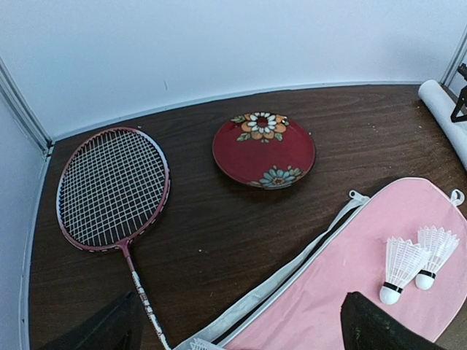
i need the depth for the dark red flowered dish at x=263, y=149
It's roughly 37.9 cm from the lens.
Please determine how far apart the dark red flowered dish at x=263, y=149 and the pink-handled racket at x=114, y=186 are.
My estimate is 24.0 cm.
How wide is the dark red flowered dish at x=263, y=149 from the gripper's point of view?
I'd put it at 15.5 cm.
